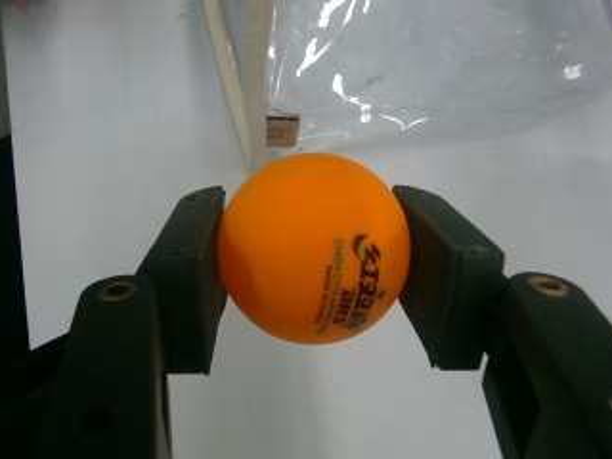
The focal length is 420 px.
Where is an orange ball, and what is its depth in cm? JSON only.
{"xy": [314, 249], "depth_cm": 8.4}
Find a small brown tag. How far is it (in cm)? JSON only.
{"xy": [280, 125], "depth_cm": 21.5}
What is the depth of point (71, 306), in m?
0.267
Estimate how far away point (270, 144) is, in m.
0.236
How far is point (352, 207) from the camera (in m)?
0.087
